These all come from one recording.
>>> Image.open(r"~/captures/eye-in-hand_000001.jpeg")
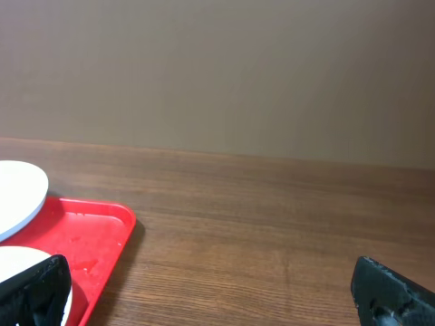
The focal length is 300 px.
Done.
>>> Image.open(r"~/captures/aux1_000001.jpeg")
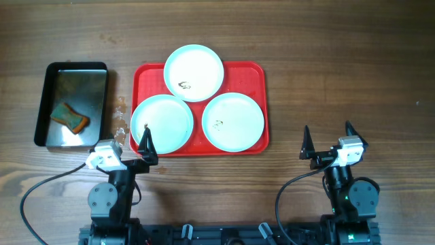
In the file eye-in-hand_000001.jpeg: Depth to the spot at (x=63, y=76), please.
roughly 0.589 m
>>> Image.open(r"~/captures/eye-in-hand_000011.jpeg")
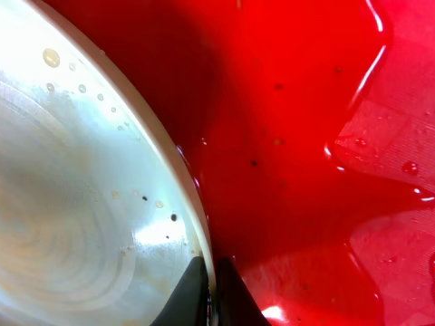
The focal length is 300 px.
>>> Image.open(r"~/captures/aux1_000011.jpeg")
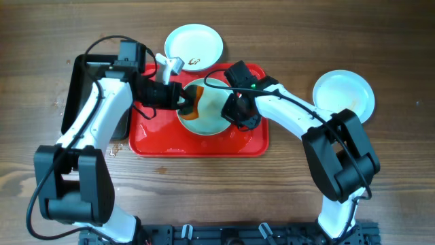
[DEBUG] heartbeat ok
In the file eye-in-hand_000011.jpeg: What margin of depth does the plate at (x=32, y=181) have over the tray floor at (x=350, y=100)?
roughly 0.033 m
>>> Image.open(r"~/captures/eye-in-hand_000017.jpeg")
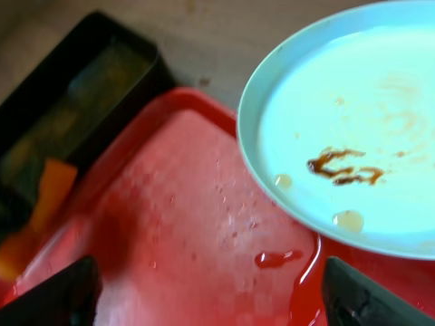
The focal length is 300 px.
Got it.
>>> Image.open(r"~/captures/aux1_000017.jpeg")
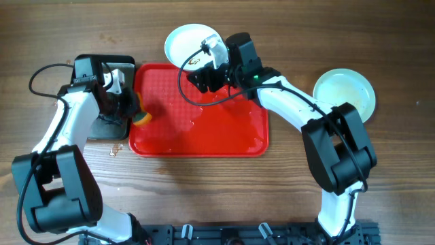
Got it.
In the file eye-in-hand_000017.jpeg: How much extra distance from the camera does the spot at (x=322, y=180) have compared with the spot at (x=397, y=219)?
roughly 0.024 m
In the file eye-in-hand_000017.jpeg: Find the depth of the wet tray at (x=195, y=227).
roughly 0.218 m
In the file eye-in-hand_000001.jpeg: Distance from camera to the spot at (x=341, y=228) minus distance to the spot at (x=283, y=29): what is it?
roughly -0.098 m
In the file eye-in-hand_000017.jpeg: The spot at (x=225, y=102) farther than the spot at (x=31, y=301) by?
roughly 0.199 m
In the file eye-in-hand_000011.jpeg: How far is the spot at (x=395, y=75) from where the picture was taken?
roughly 0.061 m
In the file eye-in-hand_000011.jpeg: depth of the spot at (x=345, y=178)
roughly 0.074 m
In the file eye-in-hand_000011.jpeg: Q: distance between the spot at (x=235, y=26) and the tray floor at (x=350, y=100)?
roughly 0.030 m
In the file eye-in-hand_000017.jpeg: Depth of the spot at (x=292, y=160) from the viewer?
roughly 0.193 m
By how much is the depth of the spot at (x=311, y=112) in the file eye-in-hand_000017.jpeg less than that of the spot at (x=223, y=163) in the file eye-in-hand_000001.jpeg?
0.383 m
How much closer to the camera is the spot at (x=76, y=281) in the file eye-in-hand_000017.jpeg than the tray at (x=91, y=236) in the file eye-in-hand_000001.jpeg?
0.290 m
